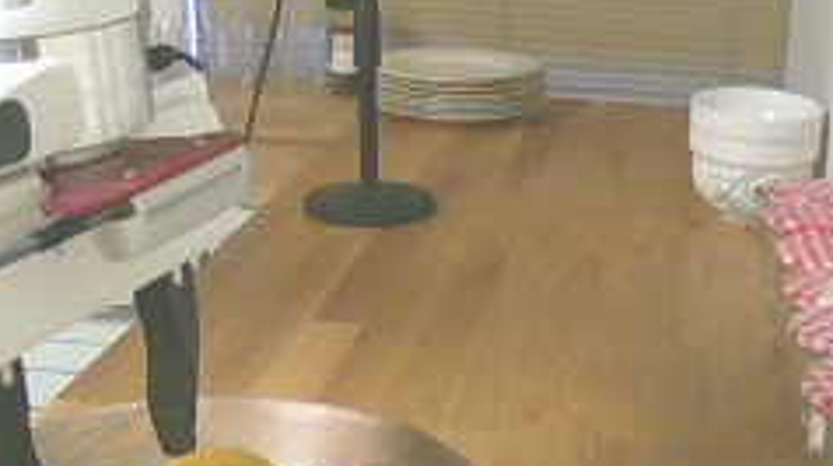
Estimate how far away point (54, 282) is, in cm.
55.2
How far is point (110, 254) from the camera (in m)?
0.58
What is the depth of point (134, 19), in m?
0.54
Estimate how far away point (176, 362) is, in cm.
64.0
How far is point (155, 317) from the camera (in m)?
0.63
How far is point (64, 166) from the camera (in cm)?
54.2
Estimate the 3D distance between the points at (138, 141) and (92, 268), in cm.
5.8
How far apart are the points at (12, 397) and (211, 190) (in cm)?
13.6
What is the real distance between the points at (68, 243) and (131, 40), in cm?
8.7
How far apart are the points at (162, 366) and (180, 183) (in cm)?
8.8
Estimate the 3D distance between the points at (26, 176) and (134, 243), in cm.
8.1
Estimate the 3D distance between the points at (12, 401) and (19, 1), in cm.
15.9
